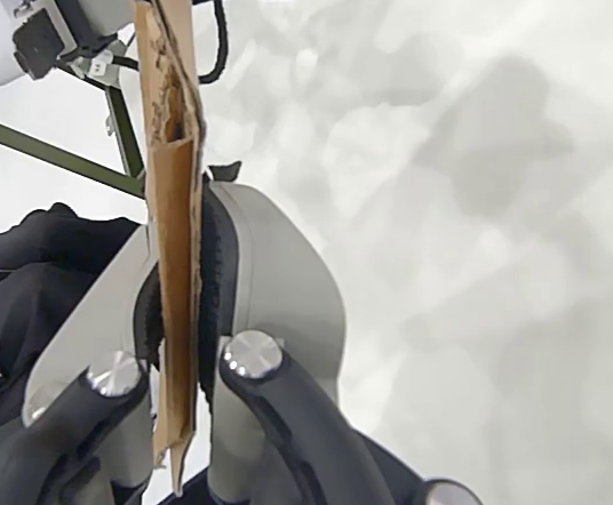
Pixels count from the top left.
1. distance from camera to pixel [566, 159]?
A. 50.3cm B. 25.0cm
B
2. distance from camera to pixel [587, 382]?
A. 12.8cm B. 22.7cm
B
3. distance from camera to pixel [183, 384]?
A. 11.5cm B. 6.7cm
A
4. distance from camera to pixel [9, 398]?
A. 184.2cm B. 392.0cm C. 86.5cm D. 834.4cm
C
5. distance from camera to pixel [583, 54]?
A. 102.9cm B. 51.1cm C. 207.2cm D. 25.4cm
D
